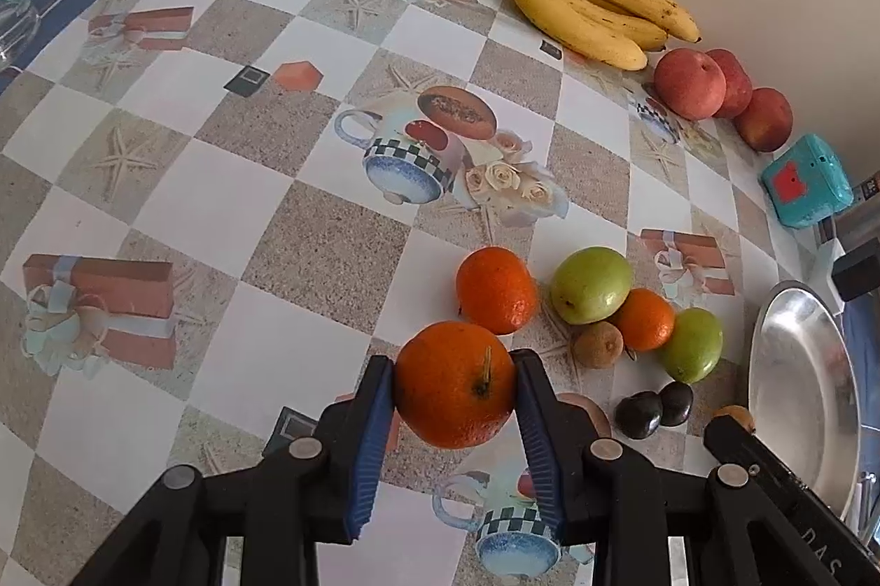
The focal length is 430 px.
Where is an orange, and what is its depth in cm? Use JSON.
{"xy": [456, 375], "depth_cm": 10.9}
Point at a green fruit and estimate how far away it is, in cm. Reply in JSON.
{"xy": [591, 284], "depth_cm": 20.3}
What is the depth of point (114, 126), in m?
0.184
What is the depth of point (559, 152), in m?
0.279
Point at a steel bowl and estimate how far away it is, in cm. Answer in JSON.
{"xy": [801, 381], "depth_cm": 28.4}
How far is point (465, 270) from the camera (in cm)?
19.0
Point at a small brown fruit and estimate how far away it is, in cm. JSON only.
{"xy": [600, 343], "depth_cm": 20.4}
